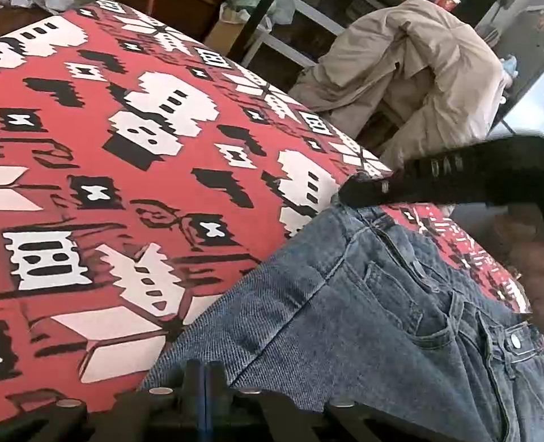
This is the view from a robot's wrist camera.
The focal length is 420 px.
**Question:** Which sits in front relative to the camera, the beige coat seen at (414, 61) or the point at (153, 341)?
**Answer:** the point at (153, 341)

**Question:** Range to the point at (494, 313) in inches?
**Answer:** 17 inches

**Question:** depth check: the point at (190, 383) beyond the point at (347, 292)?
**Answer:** no

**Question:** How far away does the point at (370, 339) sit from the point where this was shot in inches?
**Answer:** 9 inches

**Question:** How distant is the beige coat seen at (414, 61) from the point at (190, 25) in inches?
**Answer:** 38 inches

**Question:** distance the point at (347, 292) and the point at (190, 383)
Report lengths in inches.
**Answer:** 6 inches

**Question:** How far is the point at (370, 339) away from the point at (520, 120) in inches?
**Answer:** 64 inches

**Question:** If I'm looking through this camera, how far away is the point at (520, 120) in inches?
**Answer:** 57 inches

